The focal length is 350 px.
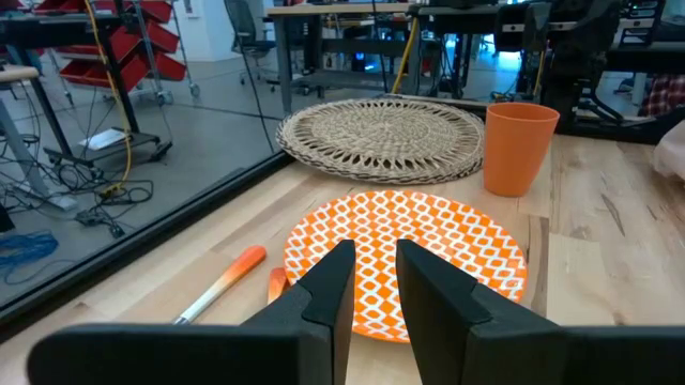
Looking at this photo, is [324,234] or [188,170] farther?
[188,170]

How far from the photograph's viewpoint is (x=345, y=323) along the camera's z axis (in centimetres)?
7.3

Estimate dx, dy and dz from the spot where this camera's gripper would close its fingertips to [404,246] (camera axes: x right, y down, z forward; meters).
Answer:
(0.006, -0.005, -0.012)

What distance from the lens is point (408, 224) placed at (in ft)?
1.20

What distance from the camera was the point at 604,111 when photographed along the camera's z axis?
2.137 feet

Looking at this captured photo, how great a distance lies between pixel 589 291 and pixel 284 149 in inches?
16.27

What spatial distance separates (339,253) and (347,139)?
52.6 cm

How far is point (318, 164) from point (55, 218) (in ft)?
7.20

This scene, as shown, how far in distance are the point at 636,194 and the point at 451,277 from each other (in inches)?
18.73

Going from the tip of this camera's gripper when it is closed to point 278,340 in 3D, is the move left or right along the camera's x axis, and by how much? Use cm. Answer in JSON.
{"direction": "left", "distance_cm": 1.7}

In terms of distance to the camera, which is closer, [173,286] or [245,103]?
[173,286]

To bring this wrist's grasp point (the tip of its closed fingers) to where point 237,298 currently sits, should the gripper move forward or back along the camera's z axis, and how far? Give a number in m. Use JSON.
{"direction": "forward", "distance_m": 0.180}

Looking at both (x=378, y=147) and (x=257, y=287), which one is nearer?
(x=257, y=287)

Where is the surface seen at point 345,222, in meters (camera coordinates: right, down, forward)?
(0.000, 0.028, 0.367)

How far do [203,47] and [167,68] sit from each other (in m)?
1.12

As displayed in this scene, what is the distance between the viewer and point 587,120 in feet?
2.12

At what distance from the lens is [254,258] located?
1.079 ft

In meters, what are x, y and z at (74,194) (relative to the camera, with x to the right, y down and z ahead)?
(-1.742, -0.014, 2.205)

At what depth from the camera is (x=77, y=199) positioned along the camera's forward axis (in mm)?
2153

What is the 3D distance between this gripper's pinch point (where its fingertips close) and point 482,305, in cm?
4.8

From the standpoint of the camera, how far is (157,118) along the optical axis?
11.072 ft

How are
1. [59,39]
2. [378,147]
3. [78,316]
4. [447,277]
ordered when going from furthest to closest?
[59,39]
[378,147]
[78,316]
[447,277]

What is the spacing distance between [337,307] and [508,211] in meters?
0.38

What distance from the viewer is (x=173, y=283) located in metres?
0.31

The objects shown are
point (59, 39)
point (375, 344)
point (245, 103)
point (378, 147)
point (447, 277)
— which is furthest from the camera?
point (245, 103)

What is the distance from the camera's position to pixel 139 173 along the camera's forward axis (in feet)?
8.06

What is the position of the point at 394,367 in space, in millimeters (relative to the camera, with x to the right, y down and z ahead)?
(33, 114, 229)
